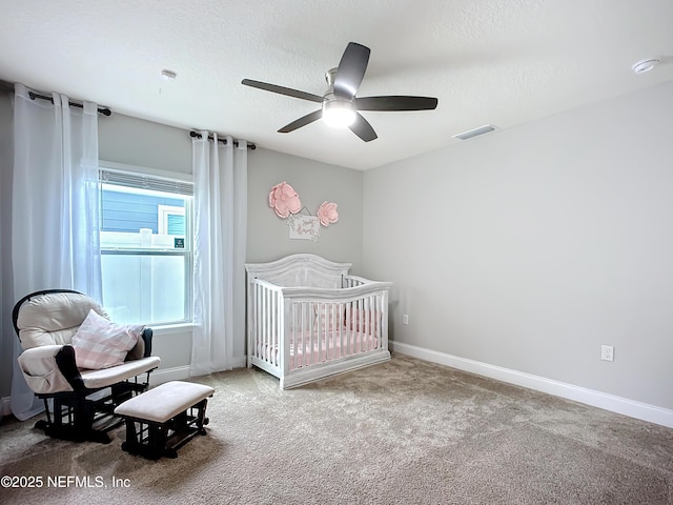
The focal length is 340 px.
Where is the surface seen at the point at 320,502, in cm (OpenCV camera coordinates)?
(-8, 118, 162)

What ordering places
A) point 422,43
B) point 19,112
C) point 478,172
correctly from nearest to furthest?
point 422,43 < point 19,112 < point 478,172

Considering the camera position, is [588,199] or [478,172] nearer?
[588,199]

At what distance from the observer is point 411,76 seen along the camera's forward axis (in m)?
2.35

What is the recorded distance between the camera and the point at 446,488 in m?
1.73

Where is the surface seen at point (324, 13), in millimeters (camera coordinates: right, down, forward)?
(-62, -1226, 1753)

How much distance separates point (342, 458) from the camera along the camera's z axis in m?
1.99

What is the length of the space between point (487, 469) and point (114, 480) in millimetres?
1994

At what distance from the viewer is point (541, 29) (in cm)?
188

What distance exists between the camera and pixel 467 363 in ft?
11.8

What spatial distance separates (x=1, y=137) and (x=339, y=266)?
11.0 feet

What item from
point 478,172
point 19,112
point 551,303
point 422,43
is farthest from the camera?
point 478,172

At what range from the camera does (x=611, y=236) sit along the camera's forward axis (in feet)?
8.74

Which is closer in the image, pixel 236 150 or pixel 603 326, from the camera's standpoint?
pixel 603 326

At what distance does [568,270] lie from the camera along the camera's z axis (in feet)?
9.53

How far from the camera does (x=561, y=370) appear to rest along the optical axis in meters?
2.93

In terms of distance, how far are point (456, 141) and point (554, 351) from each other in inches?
88.1

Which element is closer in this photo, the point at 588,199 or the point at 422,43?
the point at 422,43

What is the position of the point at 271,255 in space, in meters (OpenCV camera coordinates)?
(-0.75, 0.03, 3.98)

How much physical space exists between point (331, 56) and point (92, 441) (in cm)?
283

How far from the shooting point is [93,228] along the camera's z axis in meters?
2.78

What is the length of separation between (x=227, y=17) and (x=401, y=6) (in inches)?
35.3

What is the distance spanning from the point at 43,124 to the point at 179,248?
141cm
